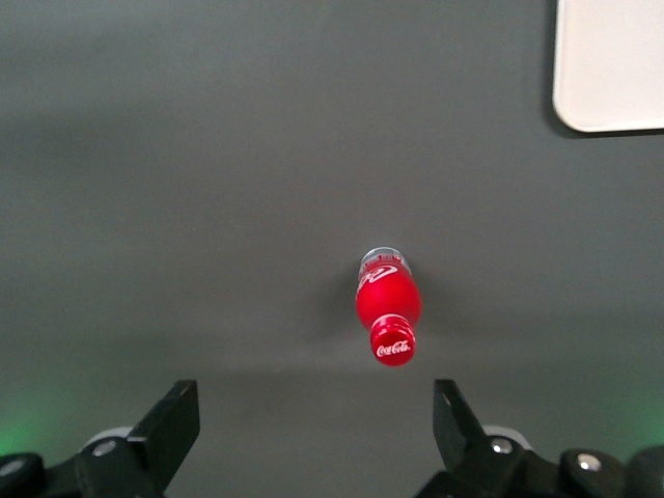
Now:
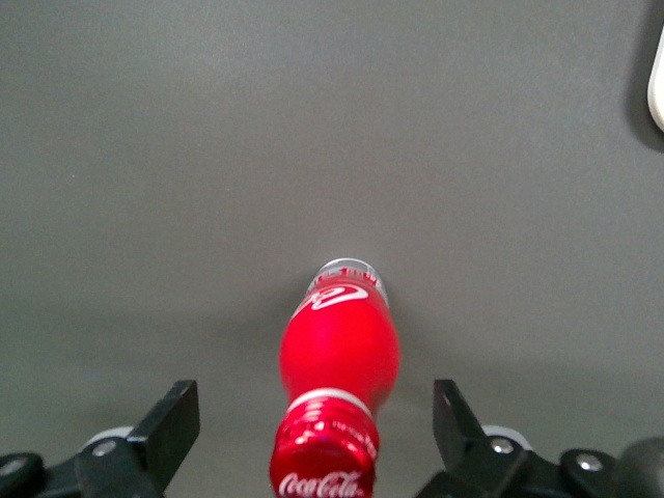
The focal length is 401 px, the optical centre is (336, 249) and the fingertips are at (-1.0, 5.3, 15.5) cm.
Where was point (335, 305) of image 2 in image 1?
[382, 278]
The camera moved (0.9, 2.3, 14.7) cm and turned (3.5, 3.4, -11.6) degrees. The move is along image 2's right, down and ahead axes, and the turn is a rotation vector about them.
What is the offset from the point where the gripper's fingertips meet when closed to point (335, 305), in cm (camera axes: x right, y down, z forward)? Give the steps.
Match in image 1: (382, 278)
Lens distortion: small, but the shift is too small to rely on once the turn is undone
Estimated depth ≈ 16.4 cm
Right of the camera = (x − centre x) × depth / focal length = (335 − 336) × 16.4 / 401 = 0.0 cm
Down from the camera = (y − centre y) × depth / focal length = (305 − 249) × 16.4 / 401 = 2.3 cm
Offset = (right, down, depth) − fingertips = (0.0, 2.3, 16.4) − (-1.0, 5.3, 15.5) = (1.0, -3.0, 0.9) cm
If I closed now, would that point be between the fingertips? no
